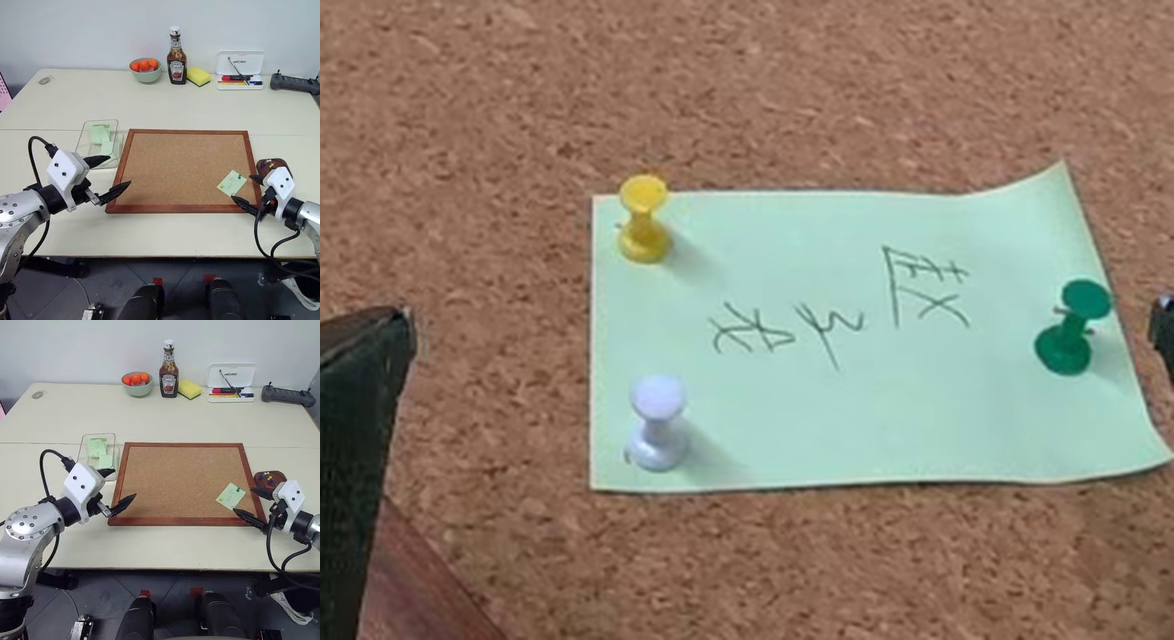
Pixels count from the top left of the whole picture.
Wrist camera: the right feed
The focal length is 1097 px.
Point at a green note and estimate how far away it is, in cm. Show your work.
Location: (869, 357)
Edges: (589, 356), (1117, 319)
Size in pixels = √((1117 - 589)² + (356 - 319)²) = 529 px
Physical size ≈ 7.7 cm
Distance from the camera = focal length × physical size / size in pixels = 1097 × 7.7 / 529 = 16.0 cm
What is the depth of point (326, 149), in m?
0.17
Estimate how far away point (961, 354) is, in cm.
15.4
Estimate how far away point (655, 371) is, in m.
0.15
